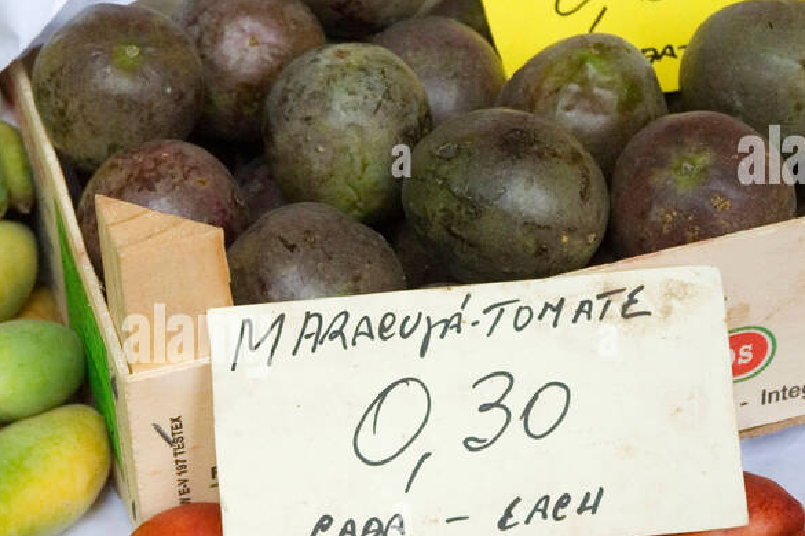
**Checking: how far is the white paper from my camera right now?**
Its depth is about 23.6 inches.

